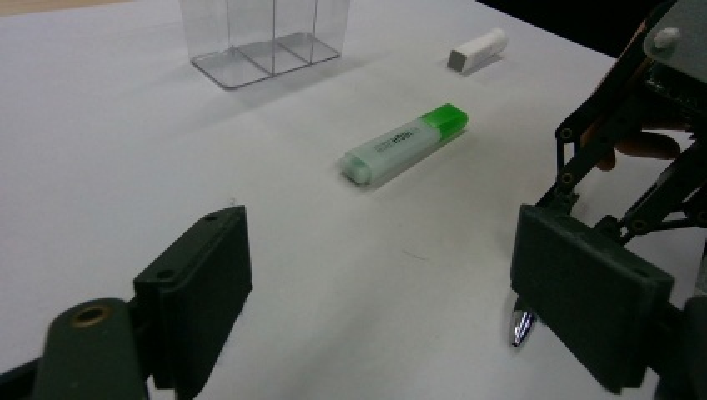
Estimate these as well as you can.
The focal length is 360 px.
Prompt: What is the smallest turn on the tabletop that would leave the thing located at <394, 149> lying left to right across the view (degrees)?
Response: 43°.

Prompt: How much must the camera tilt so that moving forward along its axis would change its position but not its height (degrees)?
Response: 45°.

